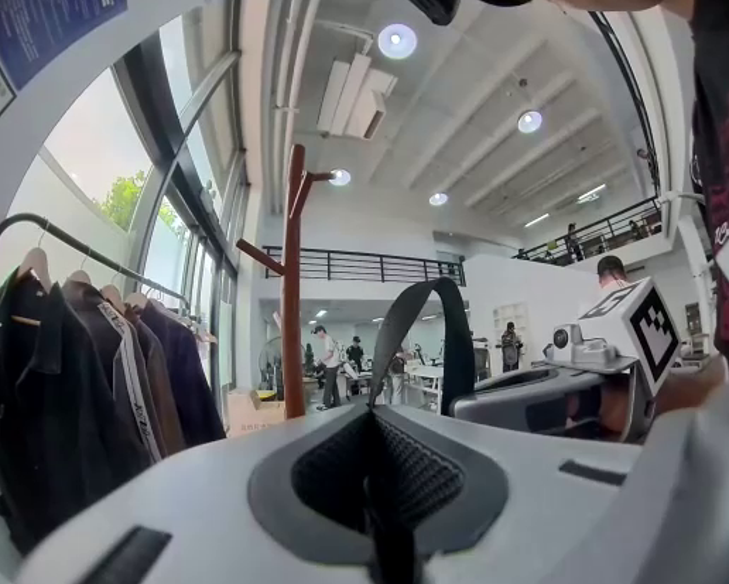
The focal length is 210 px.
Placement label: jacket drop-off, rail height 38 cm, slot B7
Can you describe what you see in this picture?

A wide-angle view past a grey and black device shows clothes hanging by tall windows, a wooden coat stand, and several people in a large room with an upper railing.

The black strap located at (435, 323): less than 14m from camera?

Yes.

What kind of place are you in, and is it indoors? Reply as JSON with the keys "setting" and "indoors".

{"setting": "large high-ceilinged room with tall windows and an upper level", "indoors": true}

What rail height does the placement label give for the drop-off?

The label gives a rail height of 38 cm.

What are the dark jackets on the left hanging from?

Hangers on a clothes rack

